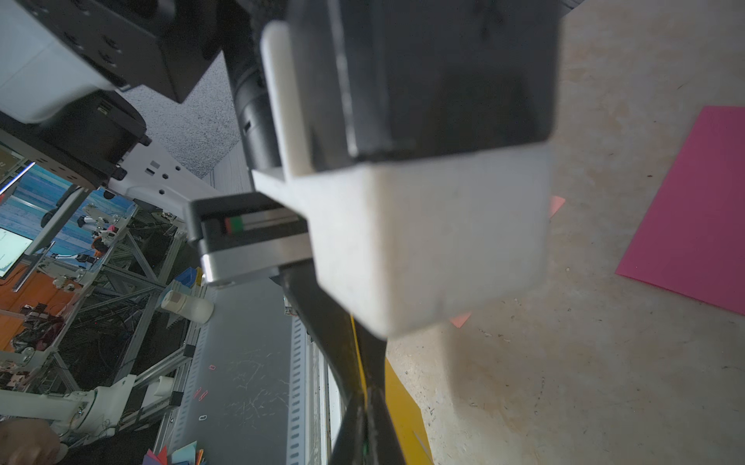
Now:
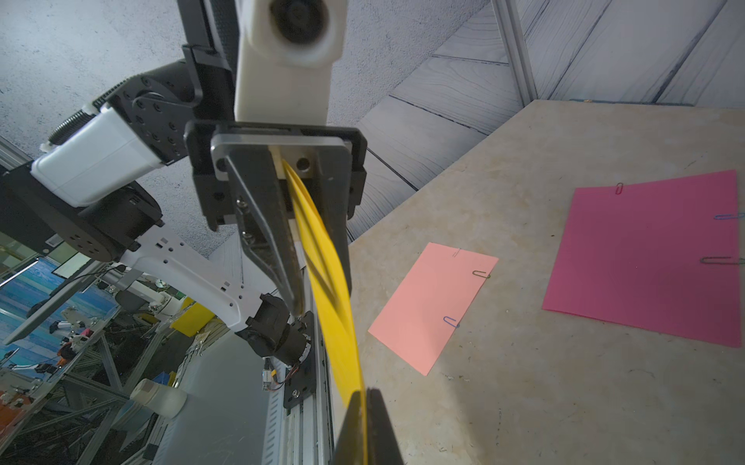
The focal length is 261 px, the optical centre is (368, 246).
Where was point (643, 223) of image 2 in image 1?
out of view
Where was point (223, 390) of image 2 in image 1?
[247, 305]
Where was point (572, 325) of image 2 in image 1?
[654, 299]
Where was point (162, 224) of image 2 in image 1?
[148, 142]
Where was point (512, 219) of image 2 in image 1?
[592, 146]
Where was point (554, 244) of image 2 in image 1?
[649, 189]
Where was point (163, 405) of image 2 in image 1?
[193, 313]
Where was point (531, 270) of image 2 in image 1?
[609, 222]
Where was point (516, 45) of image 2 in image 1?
out of view
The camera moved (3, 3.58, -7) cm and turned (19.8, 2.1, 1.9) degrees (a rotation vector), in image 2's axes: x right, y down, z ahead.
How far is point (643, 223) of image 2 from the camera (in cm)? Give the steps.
In image 1: out of view, so can't triangulate
Depth by eye ~ 31.7 cm
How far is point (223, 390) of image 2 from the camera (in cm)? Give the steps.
In image 1: (247, 305)
Lens distortion: small, but non-square pixels can throw off triangulation
Depth by eye ~ 61.2 cm
